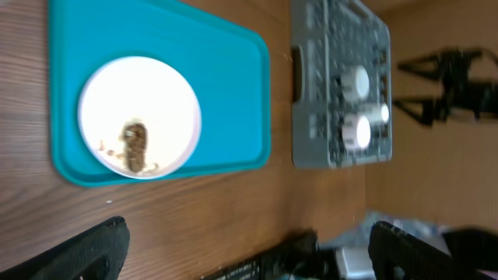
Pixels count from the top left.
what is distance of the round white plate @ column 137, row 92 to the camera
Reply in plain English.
From where the picture was taken, the round white plate @ column 137, row 92 is about 15.2 inches away.
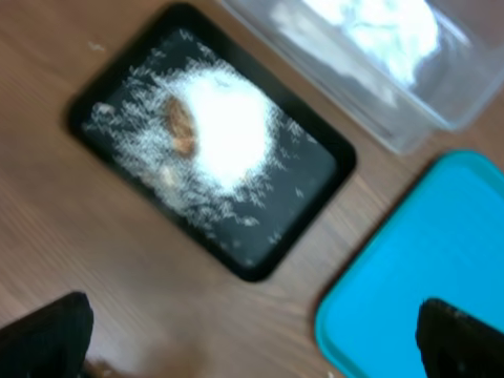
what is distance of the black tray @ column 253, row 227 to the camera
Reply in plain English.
From where the picture was taken, the black tray @ column 253, row 227 is about 15.1 inches away.
